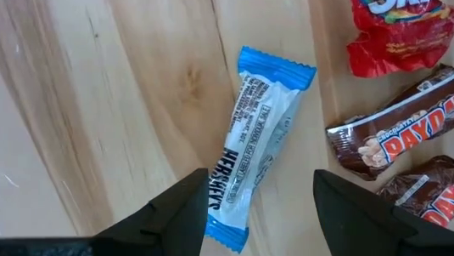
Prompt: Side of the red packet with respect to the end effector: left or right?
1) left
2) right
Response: 2

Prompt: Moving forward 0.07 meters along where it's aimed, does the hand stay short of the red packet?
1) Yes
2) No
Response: 2

